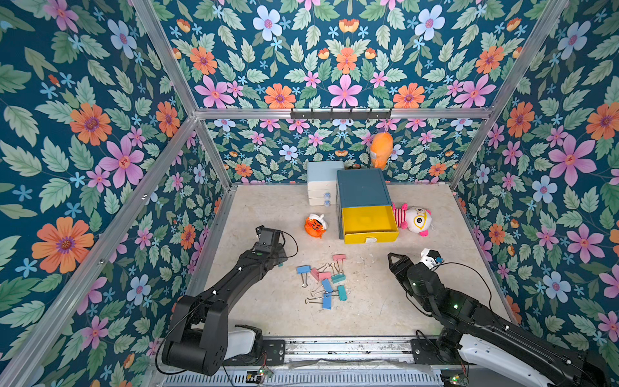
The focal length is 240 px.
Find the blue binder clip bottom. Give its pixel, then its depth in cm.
(327, 298), 84.5 cm
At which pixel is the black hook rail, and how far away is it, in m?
(370, 114), 0.941 m
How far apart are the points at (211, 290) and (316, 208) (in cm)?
68.4
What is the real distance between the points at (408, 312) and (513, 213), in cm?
53.7
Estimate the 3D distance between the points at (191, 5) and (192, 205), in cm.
68.1
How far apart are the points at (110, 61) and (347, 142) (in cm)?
81.1
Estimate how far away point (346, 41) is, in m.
0.769
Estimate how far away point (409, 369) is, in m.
0.716
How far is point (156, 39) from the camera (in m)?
0.745
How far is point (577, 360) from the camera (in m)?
0.435
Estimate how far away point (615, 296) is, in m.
0.573
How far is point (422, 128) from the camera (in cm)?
102.9
